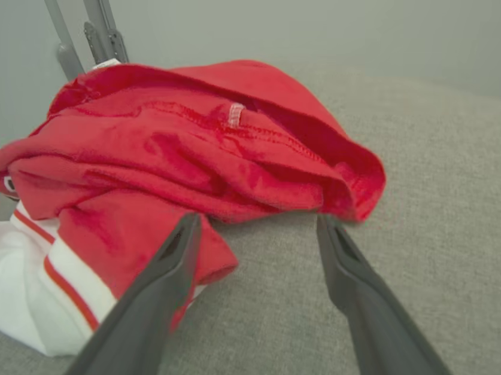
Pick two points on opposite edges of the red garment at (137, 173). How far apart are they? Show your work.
Physical size ≈ 17.2 cm
Edge pixels: (27, 209), (328, 113)
Apparent size = √((328 − 27)² + (209 − 113)²) = 316 px
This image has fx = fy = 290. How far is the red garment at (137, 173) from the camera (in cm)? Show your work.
Distance = focal length × physical size ÷ apparent size = 290 × 17.2 ÷ 316 = 15.8 cm
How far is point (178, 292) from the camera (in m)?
0.081
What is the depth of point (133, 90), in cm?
17.7
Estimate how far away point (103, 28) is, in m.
0.679
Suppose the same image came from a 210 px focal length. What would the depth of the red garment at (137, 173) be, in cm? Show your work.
Distance = focal length × physical size ÷ apparent size = 210 × 17.2 ÷ 316 = 11.4 cm
